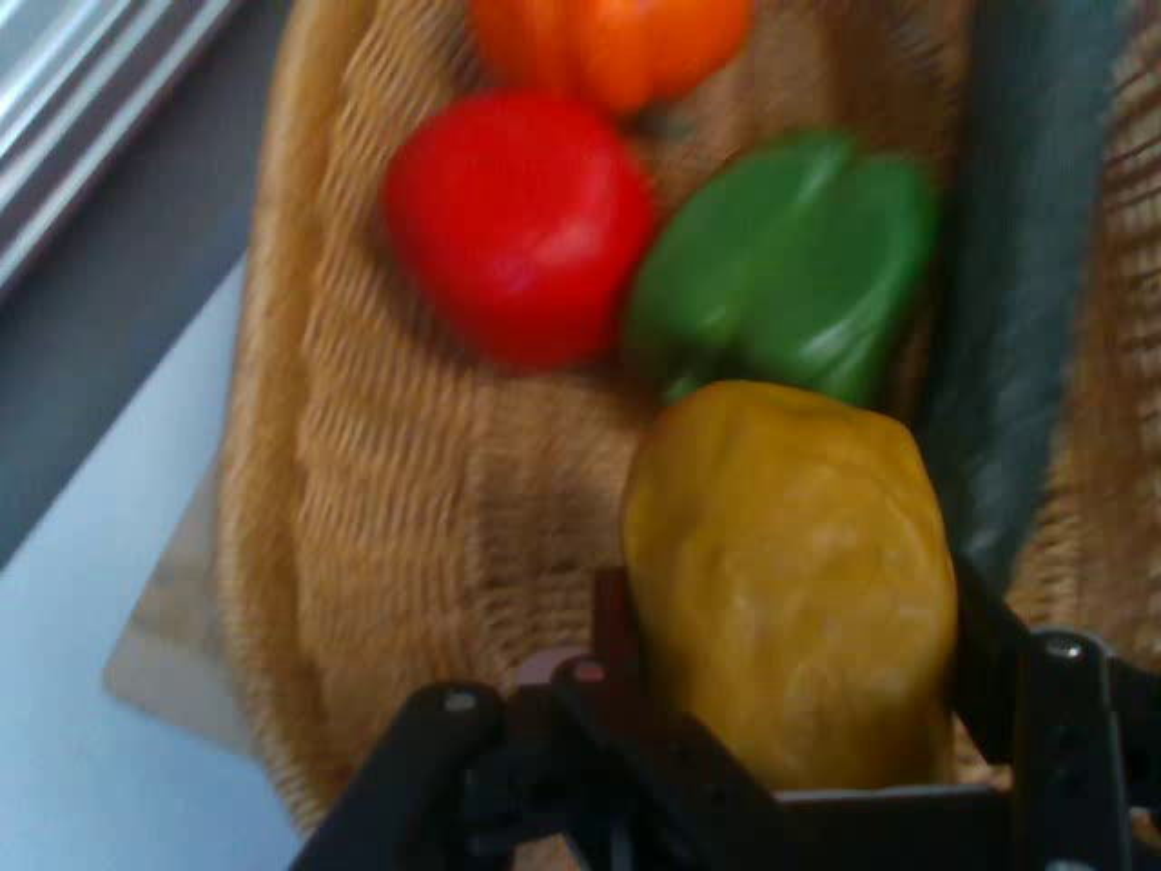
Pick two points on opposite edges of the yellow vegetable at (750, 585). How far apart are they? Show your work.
Physical size ≈ 4.7 cm
Endpoints: (632, 588), (955, 582)
Size in the image = √((955 − 632)² + (588 − 582)²) = 323 px
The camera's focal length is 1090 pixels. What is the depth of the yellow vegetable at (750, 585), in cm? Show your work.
Distance = focal length × physical size / size in the image = 1090 × 4.7 / 323 = 15.9 cm
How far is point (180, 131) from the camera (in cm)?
37.0
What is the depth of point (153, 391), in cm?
33.8
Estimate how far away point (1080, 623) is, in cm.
29.3
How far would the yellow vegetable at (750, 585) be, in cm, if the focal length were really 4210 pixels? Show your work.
Distance = focal length × physical size / size in the image = 4210 × 4.7 / 323 = 61.3 cm
